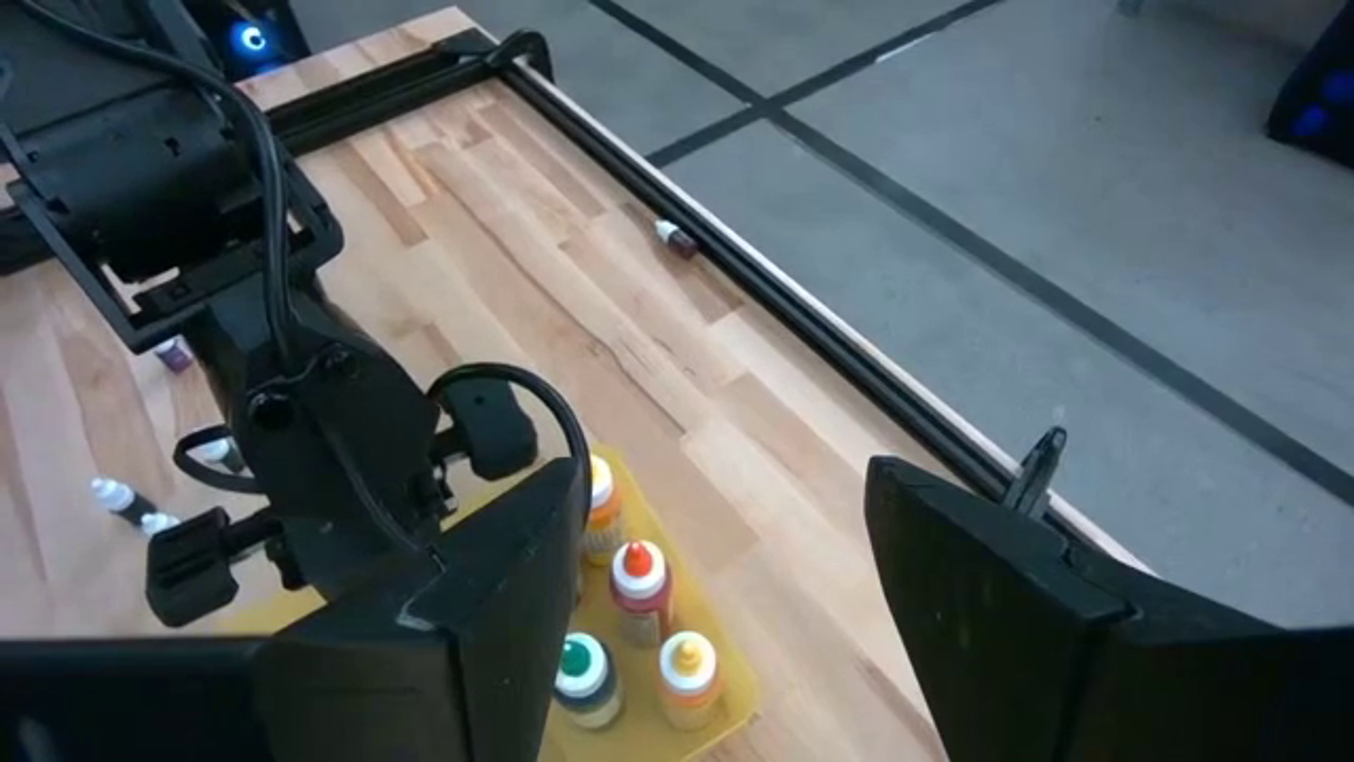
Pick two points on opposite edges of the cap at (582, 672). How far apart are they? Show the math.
Real span: about 2.8 cm
Edges: (576, 696), (592, 635)
Span in the image = sqrt((592 - 576)^2 + (696 - 635)^2) = 63 px
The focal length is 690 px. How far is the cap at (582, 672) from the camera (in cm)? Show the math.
Depth = focal length * real span / span in the image = 690 * 2.8 / 63 = 30.7 cm
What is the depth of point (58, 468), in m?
0.506
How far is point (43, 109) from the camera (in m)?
0.229
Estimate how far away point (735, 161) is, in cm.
205.5
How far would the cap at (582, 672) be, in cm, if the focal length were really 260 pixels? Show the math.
Depth = focal length * real span / span in the image = 260 * 2.8 / 63 = 11.6 cm
